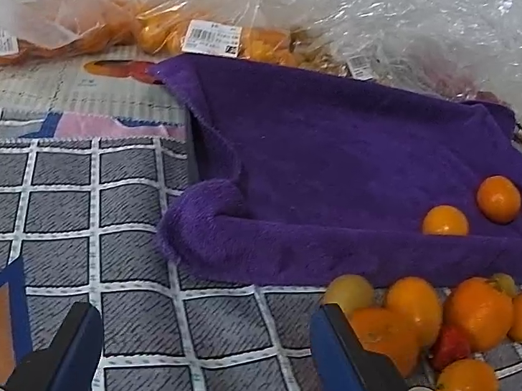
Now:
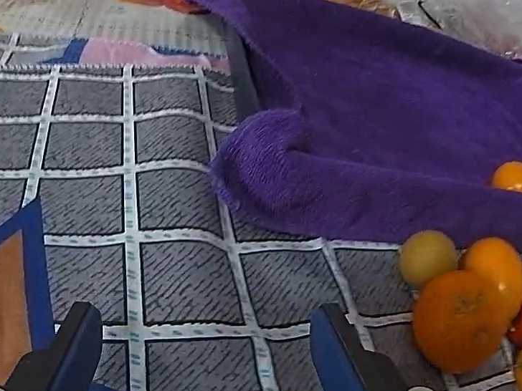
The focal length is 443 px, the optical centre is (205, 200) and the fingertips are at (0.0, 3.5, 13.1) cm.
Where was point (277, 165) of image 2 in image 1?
[208, 228]
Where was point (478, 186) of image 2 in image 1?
[400, 233]
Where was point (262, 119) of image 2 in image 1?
[199, 189]
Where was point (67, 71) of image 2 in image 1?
[43, 144]
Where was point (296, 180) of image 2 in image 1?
[223, 240]
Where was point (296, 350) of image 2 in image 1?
[227, 376]
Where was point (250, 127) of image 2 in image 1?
[189, 196]
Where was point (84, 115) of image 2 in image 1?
[58, 185]
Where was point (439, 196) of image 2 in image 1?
[354, 246]
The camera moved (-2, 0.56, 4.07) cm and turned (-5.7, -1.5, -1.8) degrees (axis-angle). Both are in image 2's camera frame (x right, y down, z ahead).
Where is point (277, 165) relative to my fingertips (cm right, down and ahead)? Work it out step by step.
Same point in image 1: (208, 228)
Lens distortion: small
With the camera's turn undone = (208, 228) rotated by (5.7, 1.5, 1.8) degrees = (219, 184)
Parallax in x = 219 - 277 = -58 px
Pixels from centre = 219 - 205 = 14 px
Depth = (focal length · move right - pixels from centre · move ahead) / parallax = (443 · (-2) - 14 · 4.07) / (-58) = (-886 - 56.98) / (-58) = -942.98 / (-58) = 16.3 cm
Right of the camera = (x - centre x) · depth / focal length = (277 - 205) · 16.3 / 443 = 2.6 cm
Down from the camera = (y - centre y) · depth / focal length = (165 - 200) · 16.3 / 443 = -1.3 cm
From the fingertips = (right, down, depth) - fingertips = (2.6, -1.3, 16.3) - (0.0, 3.5, 13.1) = (2.6, -4.8, 3.2) cm
Would the fingertips close on that exact spot? no
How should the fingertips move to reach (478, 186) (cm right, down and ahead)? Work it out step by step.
Same point in image 1: (400, 233)
Lens distortion: too large to triangulate
Depth by eye ≈ 17.7 cm
Right of the camera ≈ 12.6 cm
Down from the camera ≈ -0.6 cm
From the fingertips = (right, down, depth) - fingertips = (12.6, -0.6, 17.7) - (0.0, 3.5, 13.1) = (12.6, -4.1, 4.6) cm
Would the fingertips close on that exact spot? no
